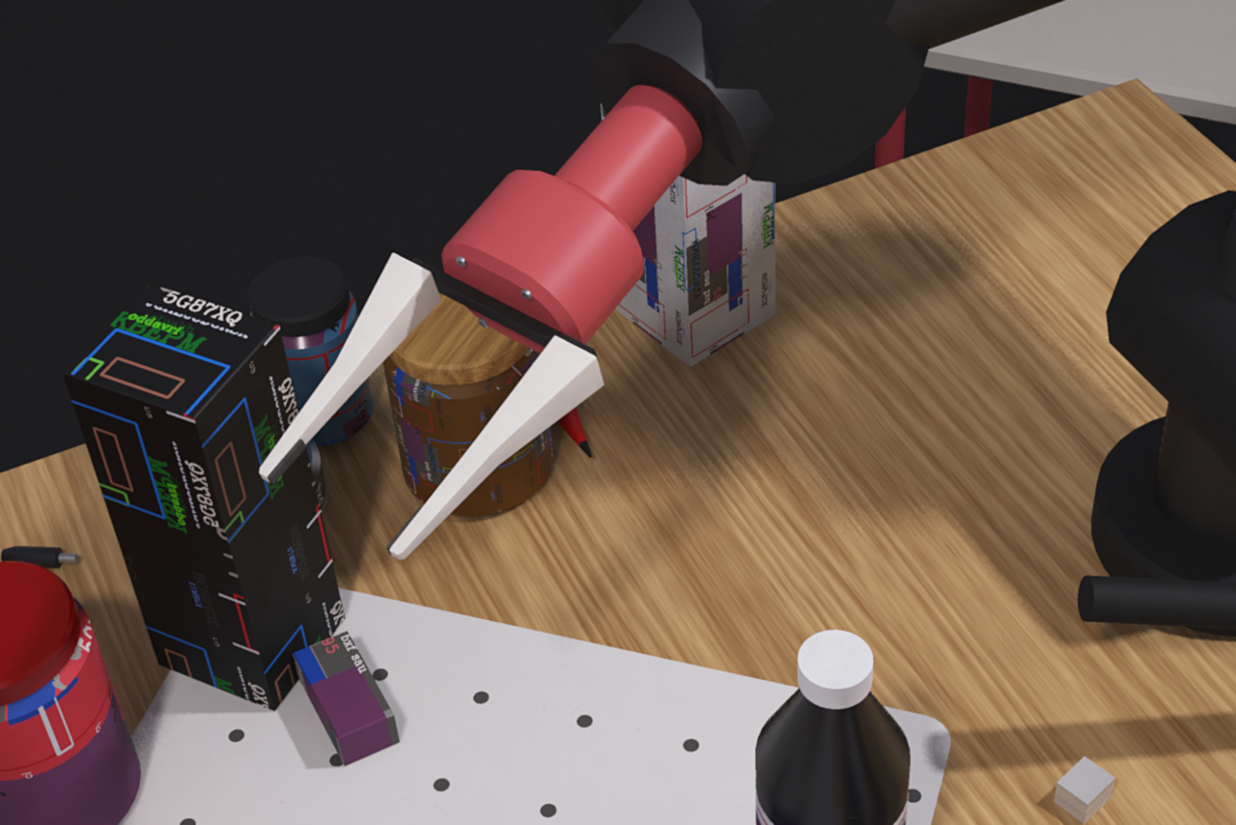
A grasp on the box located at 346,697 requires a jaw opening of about thirty-four millimetres.
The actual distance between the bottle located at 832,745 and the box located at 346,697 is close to three hundred nineteen millimetres.
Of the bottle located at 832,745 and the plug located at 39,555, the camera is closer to the bottle.
